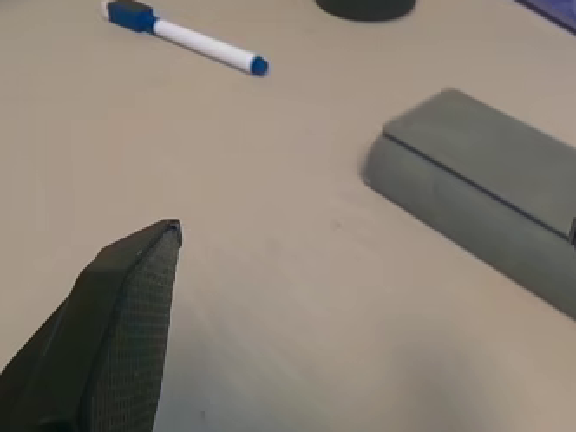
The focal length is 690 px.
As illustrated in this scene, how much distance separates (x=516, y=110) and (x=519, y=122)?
59 mm

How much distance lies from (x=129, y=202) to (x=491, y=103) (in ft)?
0.579

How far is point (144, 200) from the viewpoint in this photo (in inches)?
10.68

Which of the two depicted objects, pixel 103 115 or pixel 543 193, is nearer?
pixel 543 193

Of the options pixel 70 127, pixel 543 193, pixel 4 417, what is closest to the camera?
pixel 4 417

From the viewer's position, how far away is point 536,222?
9.12 inches

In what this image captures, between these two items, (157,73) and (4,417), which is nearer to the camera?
(4,417)

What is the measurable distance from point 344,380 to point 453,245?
74 millimetres

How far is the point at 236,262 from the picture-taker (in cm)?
24.7

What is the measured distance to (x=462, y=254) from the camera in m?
0.251

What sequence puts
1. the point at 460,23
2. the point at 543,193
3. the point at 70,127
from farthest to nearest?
1. the point at 460,23
2. the point at 70,127
3. the point at 543,193

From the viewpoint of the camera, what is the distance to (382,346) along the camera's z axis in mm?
220

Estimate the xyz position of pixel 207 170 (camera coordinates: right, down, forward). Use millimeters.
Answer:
(-33, -19, 286)

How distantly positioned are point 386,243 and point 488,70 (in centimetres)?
14.5

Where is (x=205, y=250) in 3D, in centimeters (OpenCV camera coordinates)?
(-3.0, 1.3, 25.1)

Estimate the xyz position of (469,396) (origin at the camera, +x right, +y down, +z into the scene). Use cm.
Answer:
(5.5, 5.5, 20.6)

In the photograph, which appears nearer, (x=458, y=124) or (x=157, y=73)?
(x=458, y=124)

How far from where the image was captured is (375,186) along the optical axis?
273 mm

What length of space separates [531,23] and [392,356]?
10.19 inches

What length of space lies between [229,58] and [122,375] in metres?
0.270

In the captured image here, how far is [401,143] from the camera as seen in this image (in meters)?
0.259

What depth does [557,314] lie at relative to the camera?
230 millimetres

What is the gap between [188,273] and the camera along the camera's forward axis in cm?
24.2
